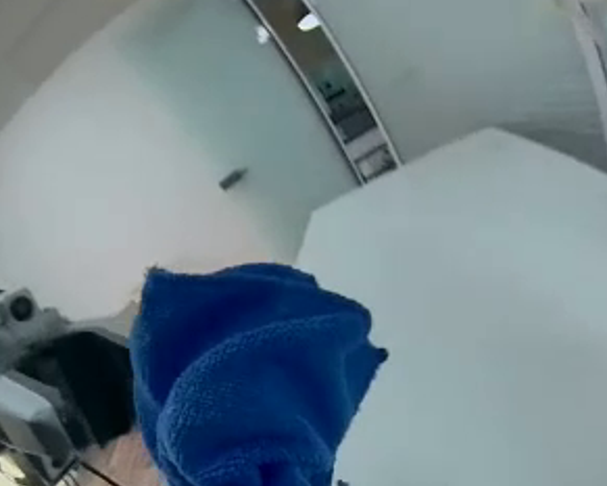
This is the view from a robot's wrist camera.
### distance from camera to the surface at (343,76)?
approximately 7.7 feet

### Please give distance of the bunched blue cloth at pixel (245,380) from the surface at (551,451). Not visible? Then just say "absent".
approximately 0.8 feet

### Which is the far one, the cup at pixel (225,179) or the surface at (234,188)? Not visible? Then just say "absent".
absent

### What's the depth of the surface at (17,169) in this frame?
approximately 7.3 feet

